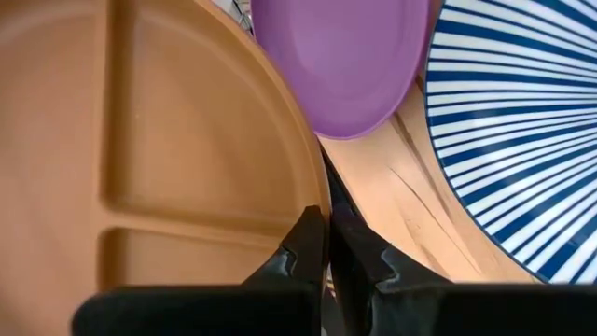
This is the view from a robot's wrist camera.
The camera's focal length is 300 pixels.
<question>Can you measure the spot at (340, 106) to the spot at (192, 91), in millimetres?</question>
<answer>In the real scene, the spot at (340, 106) and the spot at (192, 91) are separated by 162 mm, point to point.</answer>
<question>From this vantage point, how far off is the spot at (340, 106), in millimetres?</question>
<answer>The camera sees the spot at (340, 106) at a depth of 261 mm.</answer>
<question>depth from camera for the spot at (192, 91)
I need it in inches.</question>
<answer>The range from the camera to the spot at (192, 91) is 4.8 in.</answer>
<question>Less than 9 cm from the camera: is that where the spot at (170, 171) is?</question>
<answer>no</answer>
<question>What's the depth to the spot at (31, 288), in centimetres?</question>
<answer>The spot at (31, 288) sits 14.0 cm from the camera.</answer>
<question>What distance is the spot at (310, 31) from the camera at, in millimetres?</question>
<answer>From the viewpoint of this photo, the spot at (310, 31) is 268 mm away.</answer>
